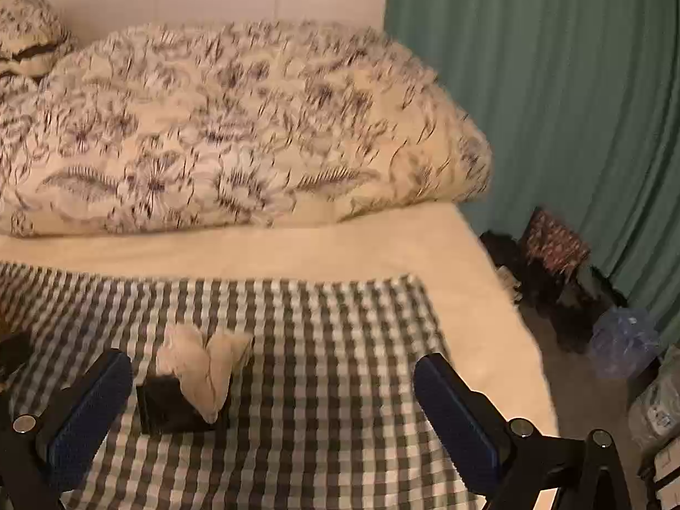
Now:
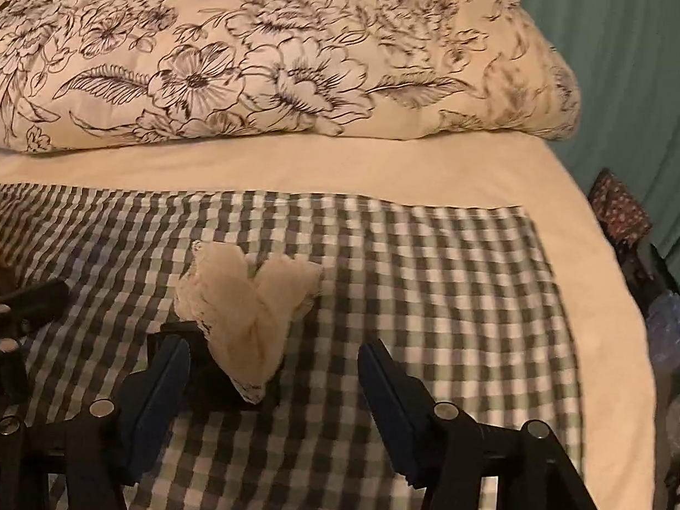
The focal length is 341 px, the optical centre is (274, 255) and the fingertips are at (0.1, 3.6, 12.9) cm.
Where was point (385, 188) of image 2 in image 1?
[305, 269]
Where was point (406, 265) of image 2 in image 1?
[316, 328]
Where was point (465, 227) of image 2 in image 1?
[364, 296]
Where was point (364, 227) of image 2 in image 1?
[285, 303]
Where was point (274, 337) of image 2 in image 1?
[221, 385]
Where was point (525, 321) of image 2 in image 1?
[411, 361]
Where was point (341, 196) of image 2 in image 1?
[268, 281]
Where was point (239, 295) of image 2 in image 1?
[197, 357]
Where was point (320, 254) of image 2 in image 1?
[252, 325]
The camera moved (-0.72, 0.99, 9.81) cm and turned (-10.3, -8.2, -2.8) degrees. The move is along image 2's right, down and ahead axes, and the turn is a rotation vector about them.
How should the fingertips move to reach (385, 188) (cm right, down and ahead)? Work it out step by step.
Match in image 1: (305, 269)
Lens distortion: too large to triangulate
Estimated depth ≈ 29.5 cm
Right of the camera ≈ 10.1 cm
Down from the camera ≈ -6.1 cm
From the fingertips = (right, down, depth) - fingertips = (10.1, -6.1, 29.5) - (0.1, 3.6, 12.9) = (10.0, -9.7, 16.6) cm
Between the fingers? no
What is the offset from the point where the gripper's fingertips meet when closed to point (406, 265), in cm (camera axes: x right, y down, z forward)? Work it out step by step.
Match in image 1: (316, 328)
Lens distortion: too large to triangulate
Estimated depth ≈ 22.7 cm
Right of the camera ≈ 9.3 cm
Down from the camera ≈ 0.7 cm
From the fingertips = (right, down, depth) - fingertips = (9.3, 0.7, 22.7) - (0.1, 3.6, 12.9) = (9.2, -2.9, 9.8) cm
Between the fingers? no
